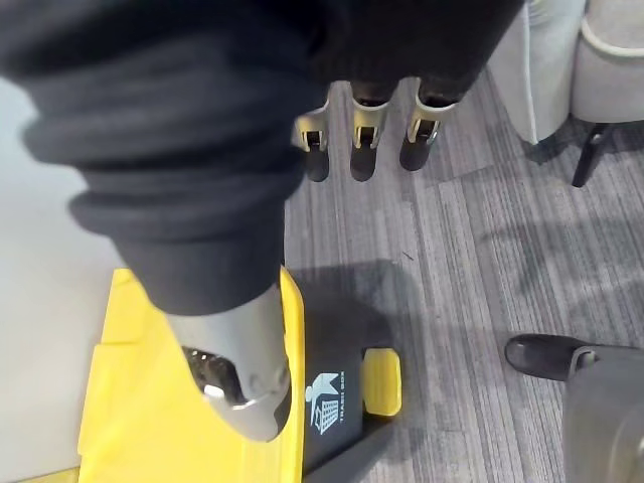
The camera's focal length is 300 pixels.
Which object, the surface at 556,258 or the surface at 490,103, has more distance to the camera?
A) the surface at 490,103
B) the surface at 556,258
A
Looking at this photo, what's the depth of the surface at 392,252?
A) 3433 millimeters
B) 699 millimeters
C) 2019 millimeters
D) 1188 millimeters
B
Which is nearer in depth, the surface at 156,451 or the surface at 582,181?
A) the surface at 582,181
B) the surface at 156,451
B
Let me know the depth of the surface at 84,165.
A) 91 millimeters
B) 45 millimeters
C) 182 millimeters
B
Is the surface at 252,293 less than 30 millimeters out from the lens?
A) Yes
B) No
B
